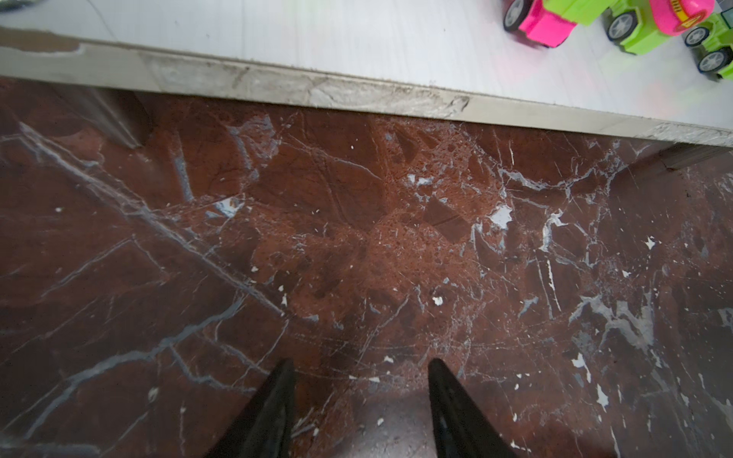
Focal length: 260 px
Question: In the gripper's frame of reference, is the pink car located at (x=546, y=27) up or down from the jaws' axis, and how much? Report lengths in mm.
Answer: Move 112 millimeters up.

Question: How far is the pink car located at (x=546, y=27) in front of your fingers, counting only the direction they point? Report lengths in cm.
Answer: 8.1 centimeters or so.

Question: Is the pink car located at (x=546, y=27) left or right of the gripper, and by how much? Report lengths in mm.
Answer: 84 millimeters to the right, approximately.

